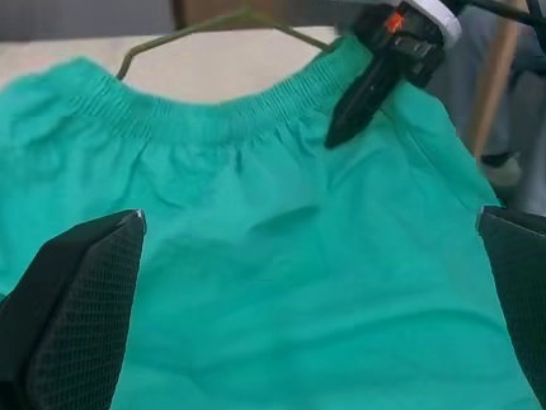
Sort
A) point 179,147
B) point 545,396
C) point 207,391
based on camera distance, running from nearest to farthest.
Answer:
point 545,396 < point 207,391 < point 179,147

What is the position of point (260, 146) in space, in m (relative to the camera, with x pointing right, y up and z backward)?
(-0.008, 0.039, -0.334)

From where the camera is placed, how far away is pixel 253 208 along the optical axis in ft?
0.988

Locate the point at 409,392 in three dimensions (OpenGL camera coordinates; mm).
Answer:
(67, -92, -248)

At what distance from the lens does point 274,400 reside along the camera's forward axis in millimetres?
247

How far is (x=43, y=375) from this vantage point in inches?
2.46

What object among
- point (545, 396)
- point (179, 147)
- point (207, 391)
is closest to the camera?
point (545, 396)

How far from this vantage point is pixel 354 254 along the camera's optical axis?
0.302 meters

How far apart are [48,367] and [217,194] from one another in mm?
246

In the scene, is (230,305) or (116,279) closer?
(116,279)

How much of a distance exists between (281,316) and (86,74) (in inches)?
7.47

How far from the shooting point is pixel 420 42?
11.97 inches

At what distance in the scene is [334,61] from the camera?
336mm

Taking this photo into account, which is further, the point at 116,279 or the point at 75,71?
the point at 75,71

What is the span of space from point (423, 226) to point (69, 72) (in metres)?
0.240

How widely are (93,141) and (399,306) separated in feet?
0.682

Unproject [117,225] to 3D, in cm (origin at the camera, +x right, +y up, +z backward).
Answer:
(-2.8, -0.4, -9.2)

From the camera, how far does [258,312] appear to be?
0.281 meters

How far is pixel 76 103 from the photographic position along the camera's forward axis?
307 mm

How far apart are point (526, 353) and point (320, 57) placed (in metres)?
0.284

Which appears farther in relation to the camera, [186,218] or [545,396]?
[186,218]

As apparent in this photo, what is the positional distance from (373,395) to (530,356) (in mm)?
172

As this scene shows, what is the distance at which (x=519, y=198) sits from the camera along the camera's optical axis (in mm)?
1233
